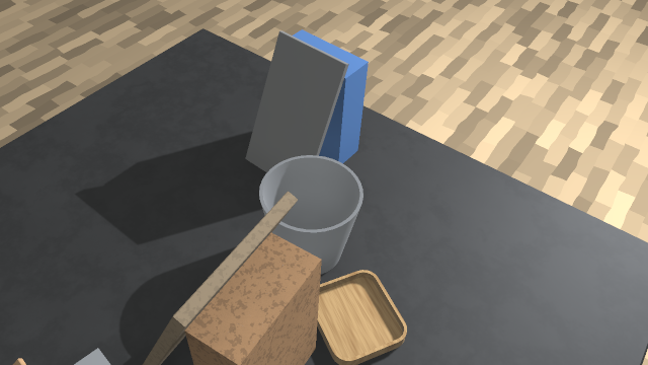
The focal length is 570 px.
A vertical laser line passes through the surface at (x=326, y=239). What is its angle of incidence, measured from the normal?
Approximately 81°
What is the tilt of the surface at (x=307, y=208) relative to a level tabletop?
Approximately 80°
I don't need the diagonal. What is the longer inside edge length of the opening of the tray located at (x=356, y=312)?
Approximately 2.8 in
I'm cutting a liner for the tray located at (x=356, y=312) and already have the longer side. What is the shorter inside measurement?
Approximately 2.5 in
